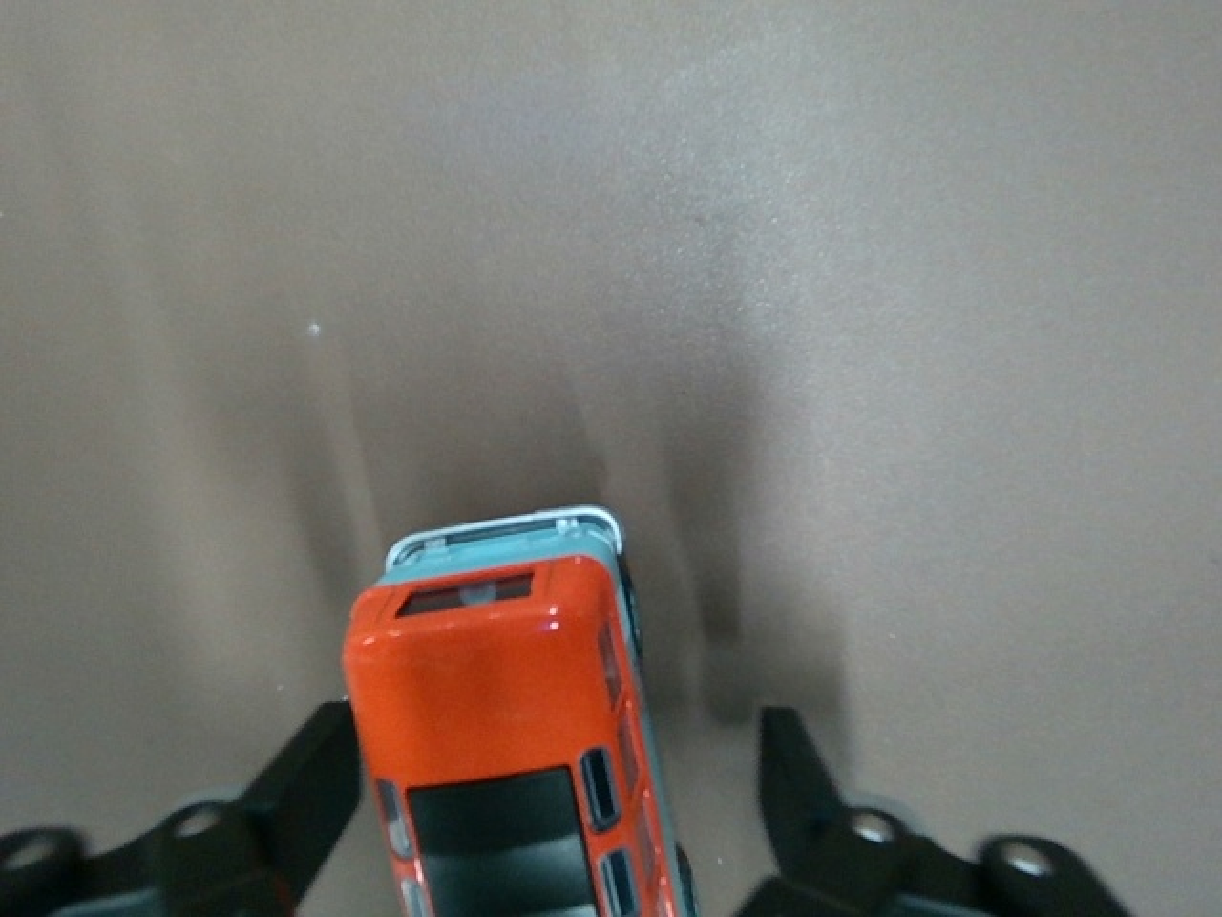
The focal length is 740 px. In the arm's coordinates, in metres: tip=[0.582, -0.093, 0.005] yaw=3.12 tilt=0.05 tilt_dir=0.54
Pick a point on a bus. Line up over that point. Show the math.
Bus: at (503, 726)
Where the gripper would land: (567, 730)
Offset right in the image ≈ -0.006 m
Offset up in the image ≈ 0.025 m
Image right, in the arm's axes = (cos(yaw), sin(yaw)) = (cos(3.12), sin(3.12)) = (-1.000, 0.022)
Image up, in the arm's axes = (-sin(yaw), cos(yaw)) = (-0.022, -1.000)
Move = offset right × image right + offset up × image up = -0.006 × (-1.000, 0.022) + 0.025 × (-0.022, -1.000) = (0.005, -0.025) m
Goal = tip + move = (0.582, -0.093) + (0.005, -0.025) = (0.587, -0.118) m
Length of the move = √(0.005² + (-0.025)²) = 0.025 m
Lined up to begin with (within 0.02 m)? 0.025 ≥ 0.02, so no
